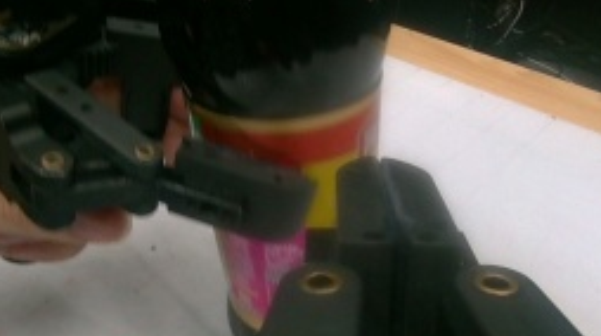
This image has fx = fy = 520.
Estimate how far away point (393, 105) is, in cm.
39.5
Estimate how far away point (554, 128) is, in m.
0.369
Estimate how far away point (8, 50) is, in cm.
13.7
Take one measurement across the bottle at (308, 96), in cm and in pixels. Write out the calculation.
Actual size ~ 5.3 cm
Endpoints: (195, 125), (379, 79)
Size in pixels = sqrt((379 - 195)**2 + (125 - 79)**2) = 190 px
